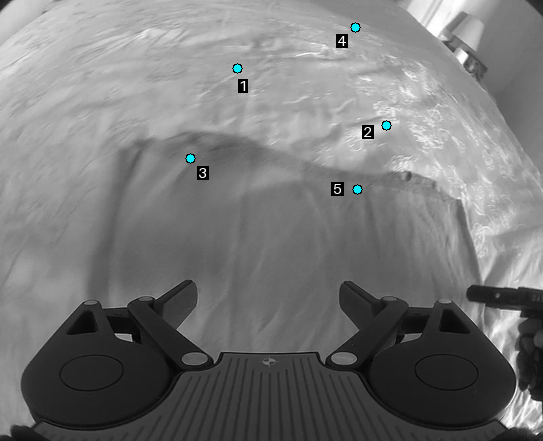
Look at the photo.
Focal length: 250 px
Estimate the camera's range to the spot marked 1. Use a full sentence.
From where the picture was taken, the spot marked 1 is about 295 mm away.
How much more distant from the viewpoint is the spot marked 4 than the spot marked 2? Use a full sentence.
Relative to the camera, the spot marked 4 is deeper than the spot marked 2 by 238 mm.
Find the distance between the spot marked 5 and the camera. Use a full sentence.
The depth of the spot marked 5 is 246 mm.
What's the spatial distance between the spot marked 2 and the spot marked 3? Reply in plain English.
Straight-line distance, the spot marked 2 to the spot marked 3: 271 mm.
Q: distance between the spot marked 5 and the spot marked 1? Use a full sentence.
As the crow flies, the spot marked 5 to the spot marked 1 is 227 mm.
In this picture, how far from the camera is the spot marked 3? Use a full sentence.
From the viewpoint of this photo, the spot marked 3 is 217 mm away.
